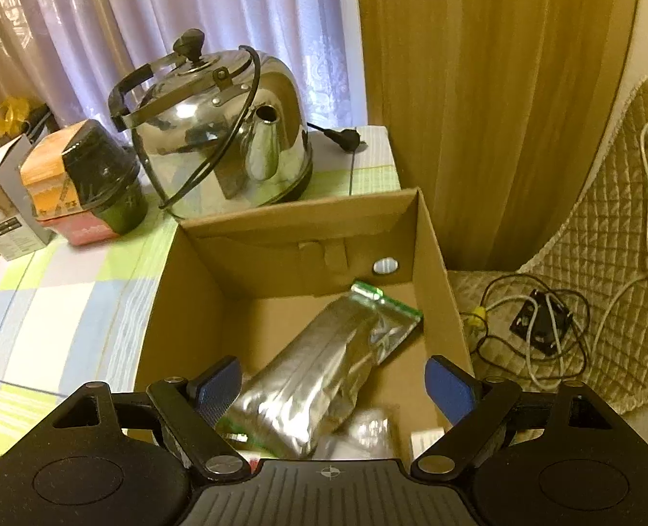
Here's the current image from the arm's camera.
What distance is the point at (413, 261) from the camera at? Reply in plain English.
The z-distance from the camera to the point at (413, 261) is 35.0 centimetres.
I need to know which of the point at (536, 356) and the foil pouch at (316, 374) is farther from the camera. Reply in plain English.
Of the point at (536, 356) and the foil pouch at (316, 374), the more distant from the viewpoint is the point at (536, 356).
Find the distance between the point at (218, 245) and the camera. Reply in plain English.
Along the camera's viewing axis, the point at (218, 245) is 31.5 centimetres out.
Report the depth value at the point at (173, 106). Reply in plain English.
The camera sees the point at (173, 106) at a depth of 33.1 centimetres.
Depth order question: does the point at (107, 34) come after the point at (182, 345) going away from the camera? Answer yes or no.
yes
